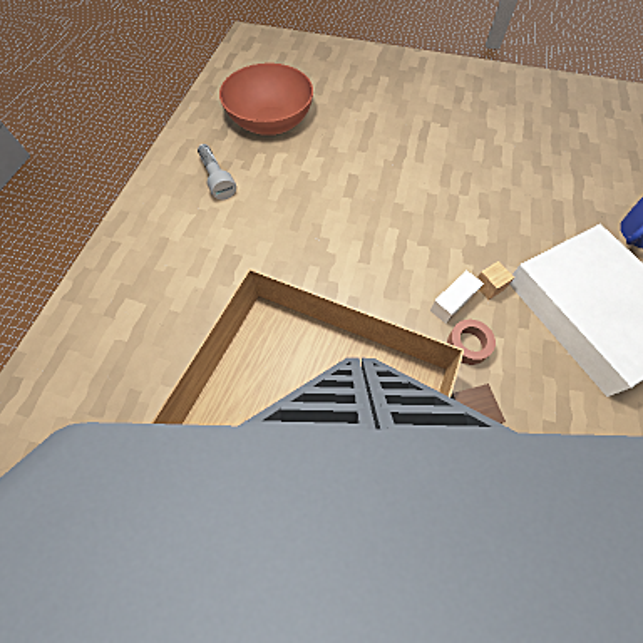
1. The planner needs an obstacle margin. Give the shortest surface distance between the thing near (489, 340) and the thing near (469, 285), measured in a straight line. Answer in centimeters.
1.1 centimetres.
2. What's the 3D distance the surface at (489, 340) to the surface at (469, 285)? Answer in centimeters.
7.3 centimetres.
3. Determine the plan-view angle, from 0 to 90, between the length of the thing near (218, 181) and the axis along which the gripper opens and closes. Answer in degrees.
62°.
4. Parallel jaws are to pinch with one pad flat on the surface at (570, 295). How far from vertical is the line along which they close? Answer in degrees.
0°.
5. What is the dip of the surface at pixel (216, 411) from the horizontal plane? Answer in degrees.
0°.
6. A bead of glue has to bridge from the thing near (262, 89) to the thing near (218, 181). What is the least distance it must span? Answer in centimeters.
5.7 centimetres.
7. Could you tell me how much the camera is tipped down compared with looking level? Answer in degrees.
64°.
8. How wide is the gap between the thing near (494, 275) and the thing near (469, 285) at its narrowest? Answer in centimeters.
0.8 centimetres.
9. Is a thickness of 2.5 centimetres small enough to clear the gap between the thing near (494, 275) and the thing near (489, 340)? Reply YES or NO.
YES.
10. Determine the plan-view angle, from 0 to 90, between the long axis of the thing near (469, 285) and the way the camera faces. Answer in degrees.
49°.
